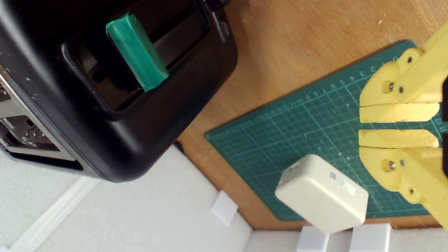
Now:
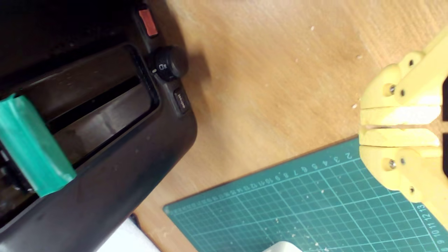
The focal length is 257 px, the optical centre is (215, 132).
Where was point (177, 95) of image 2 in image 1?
[222, 23]
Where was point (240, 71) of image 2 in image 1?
out of view
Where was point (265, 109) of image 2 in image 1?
[299, 32]
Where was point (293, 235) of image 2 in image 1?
[319, 148]
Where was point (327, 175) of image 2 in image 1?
[352, 89]
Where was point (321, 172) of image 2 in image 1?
[348, 87]
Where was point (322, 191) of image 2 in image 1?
[347, 105]
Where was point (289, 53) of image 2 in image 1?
out of view
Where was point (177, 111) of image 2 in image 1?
[223, 37]
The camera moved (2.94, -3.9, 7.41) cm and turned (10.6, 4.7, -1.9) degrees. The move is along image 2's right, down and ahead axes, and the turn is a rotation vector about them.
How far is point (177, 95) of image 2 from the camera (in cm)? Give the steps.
Match in image 1: (222, 23)
Lens distortion: small
Corrected for the turn = (222, 23) rotated by (-10.6, -4.7, 1.9) degrees = (204, 75)
Parallax in x = 204 - 177 = 27 px
Pixels from centre = 204 - 215 = -11 px
Depth = (focal length * move right - pixels from centre * move ahead) / parallax = (257 * 2.94 - (-11) * 7.41) / 27 = (755.58 - (-81.51)) / 27 = 837.09 / 27 = 31.0 cm
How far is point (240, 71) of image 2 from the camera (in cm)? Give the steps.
Match in image 1: out of view, so can't triangulate
Estimated depth: about 32.6 cm
